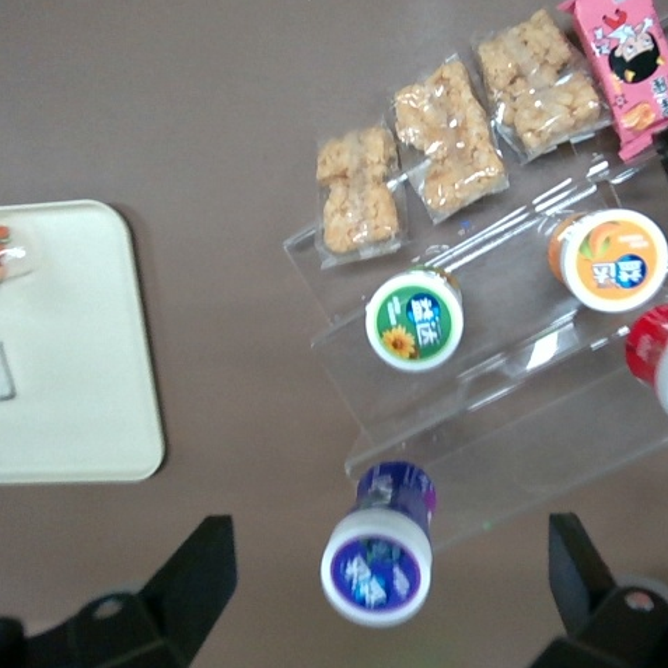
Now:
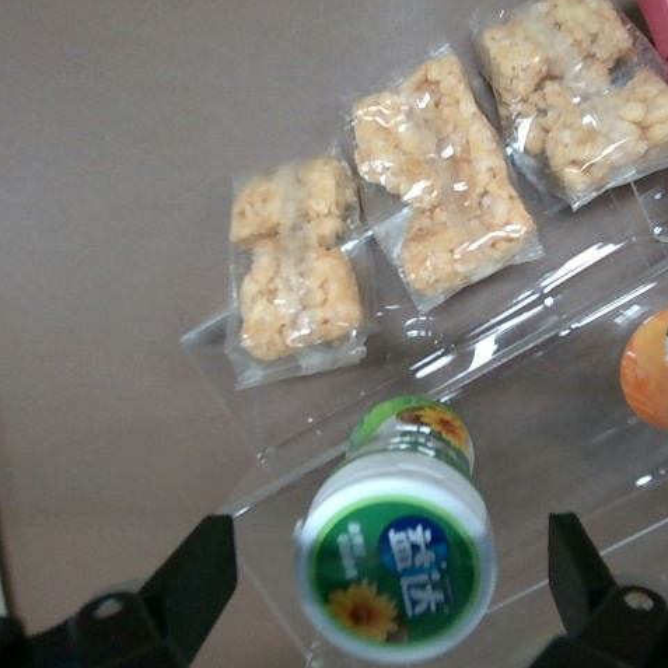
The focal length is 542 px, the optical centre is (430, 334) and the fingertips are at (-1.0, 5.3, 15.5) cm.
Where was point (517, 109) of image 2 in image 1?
[498, 96]
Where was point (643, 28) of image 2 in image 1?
[578, 46]
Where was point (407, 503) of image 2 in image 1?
[420, 287]
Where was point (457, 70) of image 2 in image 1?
[461, 71]
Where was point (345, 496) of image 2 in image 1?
[390, 284]
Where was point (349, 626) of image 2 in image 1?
[391, 350]
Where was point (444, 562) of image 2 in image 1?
[437, 317]
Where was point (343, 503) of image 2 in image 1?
[390, 287]
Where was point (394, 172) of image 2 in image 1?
[420, 136]
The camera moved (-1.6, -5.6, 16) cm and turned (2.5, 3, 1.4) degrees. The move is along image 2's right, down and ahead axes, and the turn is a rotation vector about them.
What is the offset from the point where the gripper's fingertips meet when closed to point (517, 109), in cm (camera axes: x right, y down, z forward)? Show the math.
Match in image 1: (498, 96)
Lens distortion: small
With the camera's turn undone = (498, 96) rotated by (-2.5, -3, -1.4) degrees = (463, 124)
Shift in x = 463 - 517 = -54 px
Pixels from centre = 463 - 430 = 33 px
Depth = (focal length * move right - pixels from centre * move ahead) / shift = (542 * (-1.6) - 33 * 16) / (-54) = (-867.2 - 528) / (-54) = -1395.2 / (-54) = 25.8 cm
Right of the camera = (x - centre x) * depth / focal length = (517 - 430) * 25.8 / 542 = 4.1 cm
Down from the camera = (y - centre y) * depth / focal length = (109 - 334) * 25.8 / 542 = -10.7 cm
Offset = (right, down, depth) - fingertips = (4.1, -10.7, 25.8) - (-1.0, 5.3, 15.5) = (5.1, -16.0, 10.3) cm
If I closed now, would that point be between the fingertips? no
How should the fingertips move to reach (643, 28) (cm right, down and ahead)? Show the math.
Match in image 1: (578, 46)
Lens distortion: small
With the camera's turn undone = (578, 46) rotated by (-2.5, -3, -1.4) degrees = (539, 76)
Shift in x = 539 - 643 = -104 px
Pixels from centre = 539 - 430 = 109 px
Depth = (focal length * move right - pixels from centre * move ahead) / shift = (542 * (-1.6) - 109 * 16) / (-104) = (-867.2 - 1744) / (-104) = -2611.2 / (-104) = 25.1 cm
Right of the camera ~ 10.0 cm
Down from the camera ~ -14.4 cm
Offset = (right, down, depth) - fingertips = (10.0, -14.4, 25.1) - (-1.0, 5.3, 15.5) = (11.0, -19.7, 9.6) cm
If I closed now, would that point be between the fingertips? no
